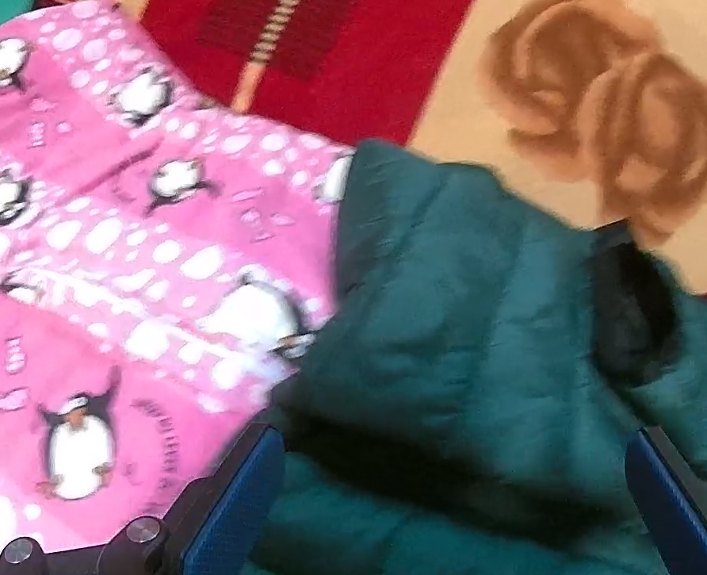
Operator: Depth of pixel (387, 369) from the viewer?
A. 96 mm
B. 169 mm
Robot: B.
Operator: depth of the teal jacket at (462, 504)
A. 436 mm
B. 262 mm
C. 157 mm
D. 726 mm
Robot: C.
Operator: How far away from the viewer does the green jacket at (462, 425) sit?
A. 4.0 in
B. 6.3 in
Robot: B.
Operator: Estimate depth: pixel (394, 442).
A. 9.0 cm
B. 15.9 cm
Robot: B.
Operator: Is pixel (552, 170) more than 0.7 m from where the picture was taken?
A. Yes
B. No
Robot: B.
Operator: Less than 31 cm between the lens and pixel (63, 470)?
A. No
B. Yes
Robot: B.
